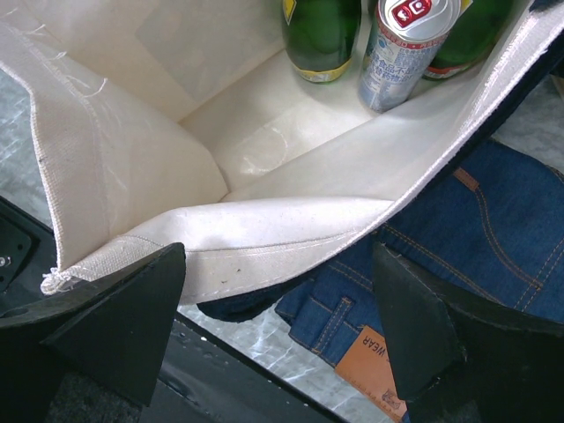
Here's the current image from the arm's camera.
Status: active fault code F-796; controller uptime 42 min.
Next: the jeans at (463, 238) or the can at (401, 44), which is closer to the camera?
The can.
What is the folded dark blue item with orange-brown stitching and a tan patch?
It is a pair of denim jeans.
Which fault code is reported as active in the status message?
The active fault code is F-796.
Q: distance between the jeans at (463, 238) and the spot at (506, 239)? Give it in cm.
3.7 cm.
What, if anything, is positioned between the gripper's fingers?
The edge of a cream-coloured fabric container is positioned between the gripper's fingers.
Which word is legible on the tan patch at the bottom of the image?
The word "WEAR"
